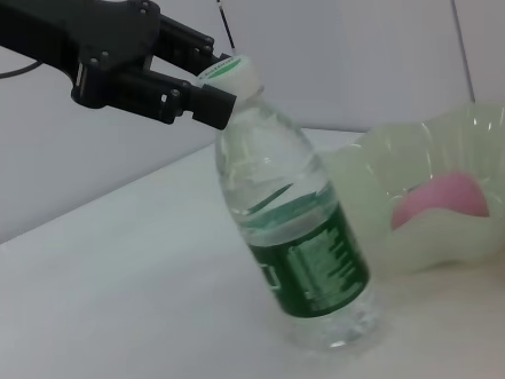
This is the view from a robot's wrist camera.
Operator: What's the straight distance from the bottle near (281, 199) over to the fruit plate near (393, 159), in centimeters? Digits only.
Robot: 23.9
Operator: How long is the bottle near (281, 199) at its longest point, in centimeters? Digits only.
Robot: 18.2
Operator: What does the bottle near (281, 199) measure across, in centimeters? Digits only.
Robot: 5.7
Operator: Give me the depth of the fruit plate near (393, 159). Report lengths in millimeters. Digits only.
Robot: 587
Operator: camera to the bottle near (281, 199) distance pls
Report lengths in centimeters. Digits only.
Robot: 38.2
